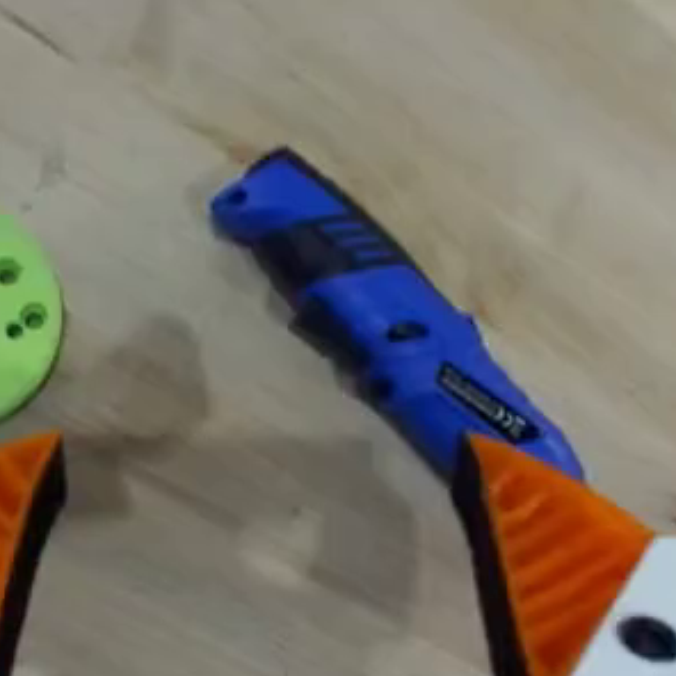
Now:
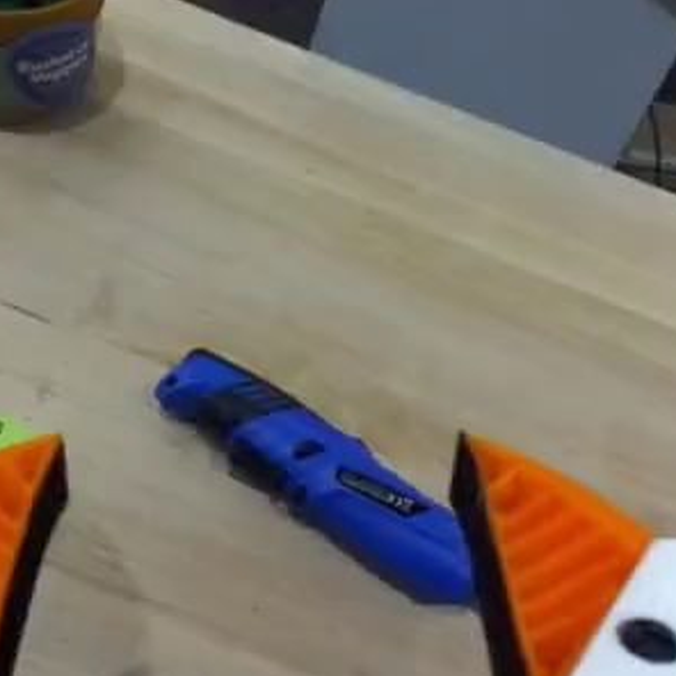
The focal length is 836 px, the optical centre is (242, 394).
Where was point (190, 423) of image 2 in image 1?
[247, 246]
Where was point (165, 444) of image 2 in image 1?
[211, 271]
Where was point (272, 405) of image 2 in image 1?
[369, 257]
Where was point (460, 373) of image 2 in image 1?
[607, 224]
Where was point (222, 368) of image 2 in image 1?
[310, 188]
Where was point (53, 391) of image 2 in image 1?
[65, 170]
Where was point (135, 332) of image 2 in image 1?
[191, 93]
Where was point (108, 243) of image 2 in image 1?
out of view
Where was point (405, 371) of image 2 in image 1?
[540, 211]
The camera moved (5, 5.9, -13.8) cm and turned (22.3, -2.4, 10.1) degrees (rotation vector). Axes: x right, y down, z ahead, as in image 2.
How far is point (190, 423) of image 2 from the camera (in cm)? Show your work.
Match in image 1: (247, 246)
Lens distortion: small
Without the rotation = (247, 246) rotated by (-22.3, 2.4, -10.1) degrees = (285, 572)
Parallax in y = 572 - 423 = 149 px
Pixels from centre = 572 - 394 = 178 px
Depth = (focal length * move down - pixels from centre * move ahead) / parallax = (836 * 5.9 - 178 * (-13.8)) / 149 = (4932.4 - (-2456.4)) / 149 = 7388.8 / 149 = 49.6 cm
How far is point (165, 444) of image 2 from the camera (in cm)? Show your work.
Match in image 1: (211, 271)
Lens distortion: small
Without the rotation = (211, 271) rotated by (-22.3, 2.4, -10.1) degrees = (254, 604)
Parallax in y = 604 - 444 = 160 px
Pixels from centre = 604 - 394 = 210 px
Depth = (focal length * move down - pixels from centre * move ahead) / parallax = (836 * 5.9 - 210 * (-13.8)) / 160 = (4932.4 - (-2898)) / 160 = 7830.4 / 160 = 48.9 cm
